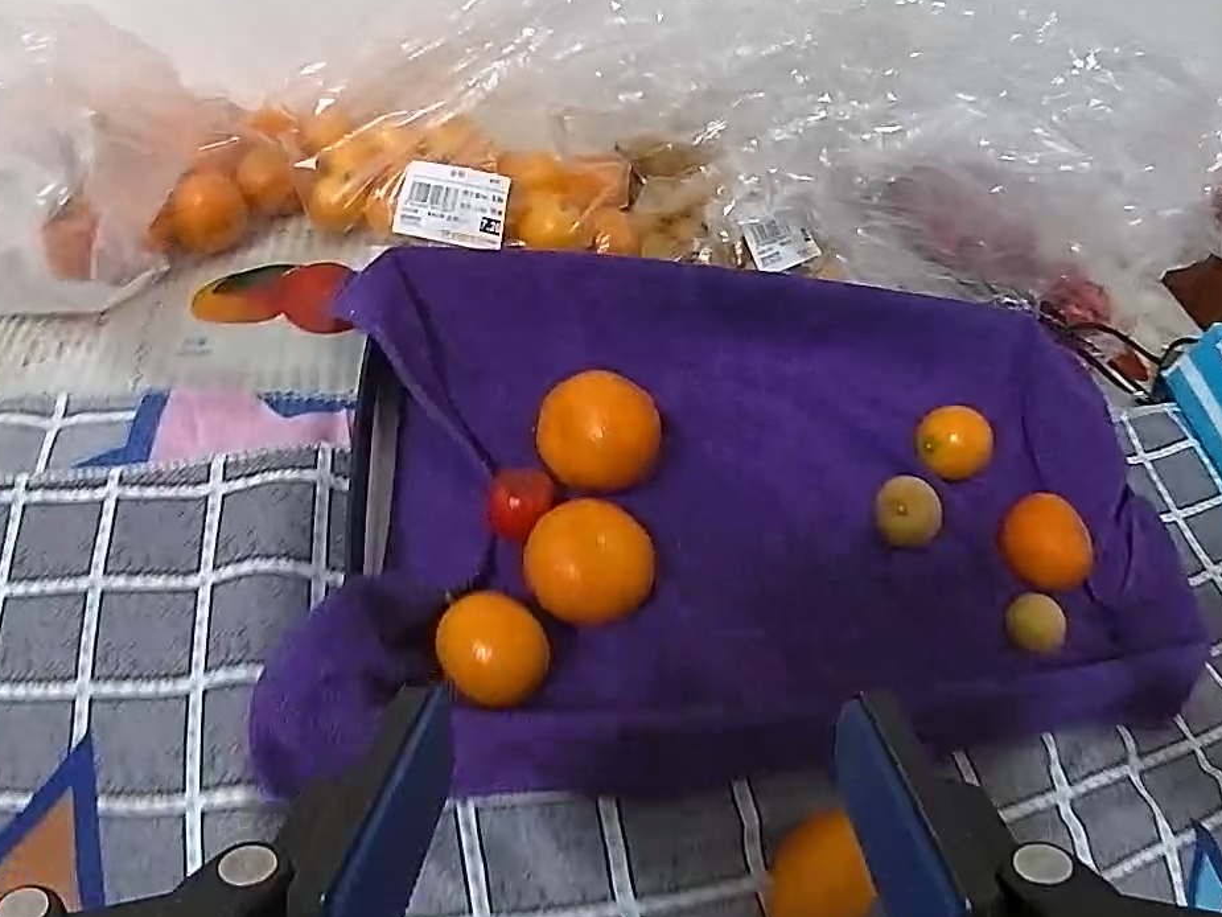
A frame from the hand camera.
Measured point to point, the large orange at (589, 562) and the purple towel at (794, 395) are 14.9 cm apart.
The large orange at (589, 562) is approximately 4.1 cm in width.
